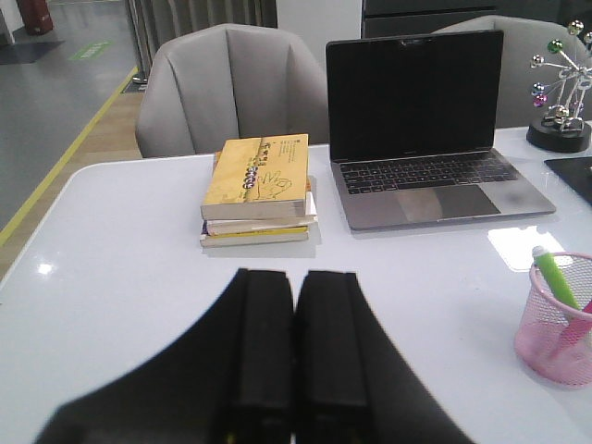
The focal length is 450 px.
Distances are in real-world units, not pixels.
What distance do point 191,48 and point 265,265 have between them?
67.6 centimetres

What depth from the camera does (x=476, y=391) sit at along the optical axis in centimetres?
43.6

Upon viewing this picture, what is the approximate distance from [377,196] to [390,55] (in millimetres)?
238

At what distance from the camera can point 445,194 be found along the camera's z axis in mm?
709

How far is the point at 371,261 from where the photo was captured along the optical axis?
60.1cm

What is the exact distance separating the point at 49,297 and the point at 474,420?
19.82 inches

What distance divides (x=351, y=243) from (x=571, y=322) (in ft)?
0.952

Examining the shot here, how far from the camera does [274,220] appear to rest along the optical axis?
0.634 metres

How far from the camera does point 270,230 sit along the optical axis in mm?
640

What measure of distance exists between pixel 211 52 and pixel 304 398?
1.106m

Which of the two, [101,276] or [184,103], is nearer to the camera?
[101,276]

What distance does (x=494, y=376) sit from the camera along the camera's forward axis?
1.472 ft

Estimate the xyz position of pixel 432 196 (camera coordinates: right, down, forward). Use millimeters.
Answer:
(210, -8, 706)

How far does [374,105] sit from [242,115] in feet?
1.481

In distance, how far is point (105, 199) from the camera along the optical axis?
0.765 meters

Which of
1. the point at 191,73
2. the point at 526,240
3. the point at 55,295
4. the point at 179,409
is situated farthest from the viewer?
the point at 191,73

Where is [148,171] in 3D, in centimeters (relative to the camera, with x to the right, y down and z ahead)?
(-27.4, -5.5, 83.9)

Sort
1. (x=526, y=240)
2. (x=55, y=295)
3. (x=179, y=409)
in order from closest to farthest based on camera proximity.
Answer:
(x=179, y=409), (x=55, y=295), (x=526, y=240)

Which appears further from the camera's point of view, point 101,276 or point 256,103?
point 256,103

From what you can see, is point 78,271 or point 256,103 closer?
point 78,271

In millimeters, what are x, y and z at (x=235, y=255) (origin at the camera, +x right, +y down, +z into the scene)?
(-85, 75, 625)

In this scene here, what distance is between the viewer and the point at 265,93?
111.5cm

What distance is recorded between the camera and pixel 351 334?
8.8 cm
